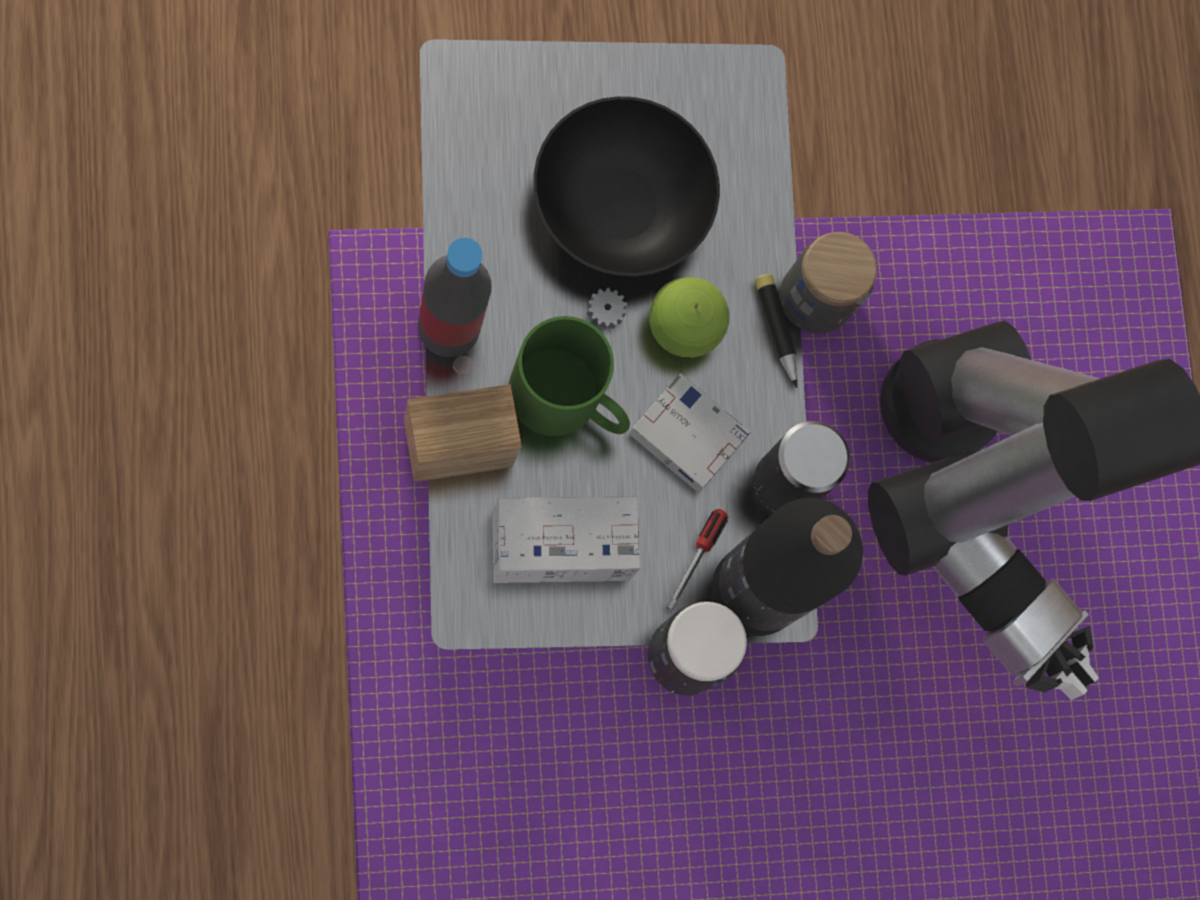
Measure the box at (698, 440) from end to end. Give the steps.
True span ~ 8.6 cm
Edge pixels: (655, 403), (724, 462)
Apparent span = sqrt((724 - 655)**2 + (462 - 403)**2) = 91 px
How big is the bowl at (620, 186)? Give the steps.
True span ~ 17.8 cm
Edge pixels: (533, 186), (719, 186)
Apparent span = 719 - 533 = 186 px
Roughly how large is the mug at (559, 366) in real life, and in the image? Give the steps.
True span ~ 11.0 cm
Edge pixels: (548, 319), (575, 430)
Apparent span = sqrt((575 - 548)**2 + (430 - 319)**2) = 114 px
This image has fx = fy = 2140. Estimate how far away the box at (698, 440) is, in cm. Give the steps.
Depth = focal length * true span / apparent span = 2140 * 8.6 / 91 = 202.2 cm
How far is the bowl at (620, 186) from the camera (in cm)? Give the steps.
Depth = focal length * true span / apparent span = 2140 * 17.8 / 186 = 204.8 cm
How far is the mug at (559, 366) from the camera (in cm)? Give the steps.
Depth = focal length * true span / apparent span = 2140 * 11.0 / 114 = 206.5 cm
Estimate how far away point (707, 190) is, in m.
2.059
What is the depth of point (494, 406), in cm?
193.6
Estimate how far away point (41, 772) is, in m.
2.781
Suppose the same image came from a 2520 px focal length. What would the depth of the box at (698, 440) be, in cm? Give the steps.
Depth = focal length * true span / apparent span = 2520 * 8.6 / 91 = 238.2 cm
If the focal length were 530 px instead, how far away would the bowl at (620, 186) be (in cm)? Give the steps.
Depth = focal length * true span / apparent span = 530 * 17.8 / 186 = 50.7 cm
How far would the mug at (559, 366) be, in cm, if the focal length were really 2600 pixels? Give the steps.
Depth = focal length * true span / apparent span = 2600 * 11.0 / 114 = 250.9 cm
